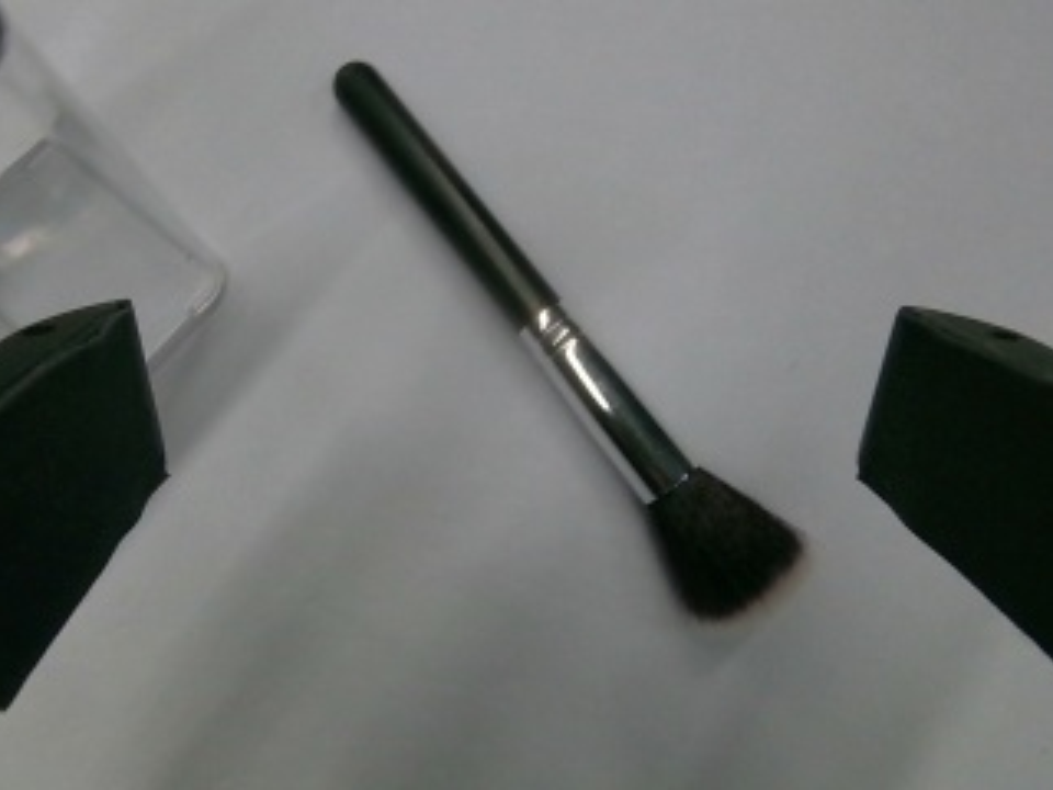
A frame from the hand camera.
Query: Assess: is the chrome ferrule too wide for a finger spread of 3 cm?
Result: no
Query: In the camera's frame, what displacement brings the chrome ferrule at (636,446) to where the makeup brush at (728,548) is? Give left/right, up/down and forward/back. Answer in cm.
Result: right by 2.0 cm, then down by 2.2 cm, then back by 0.1 cm
